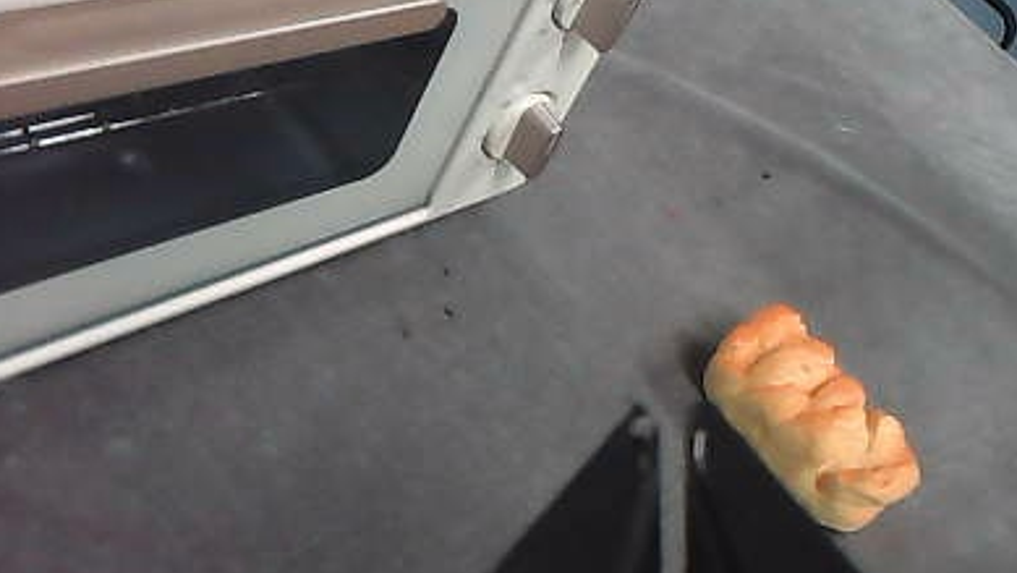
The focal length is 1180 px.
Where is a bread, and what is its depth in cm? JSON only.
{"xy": [843, 453], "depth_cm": 51.3}
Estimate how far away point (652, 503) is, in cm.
10.3
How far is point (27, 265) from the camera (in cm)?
35.2
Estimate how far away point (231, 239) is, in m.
0.422
